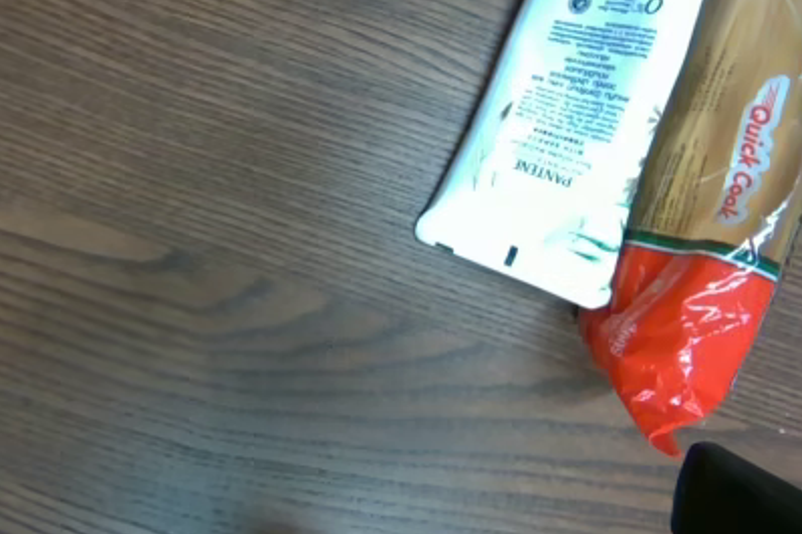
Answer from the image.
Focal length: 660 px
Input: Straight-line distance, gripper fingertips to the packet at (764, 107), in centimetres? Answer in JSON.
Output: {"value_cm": 19.9}
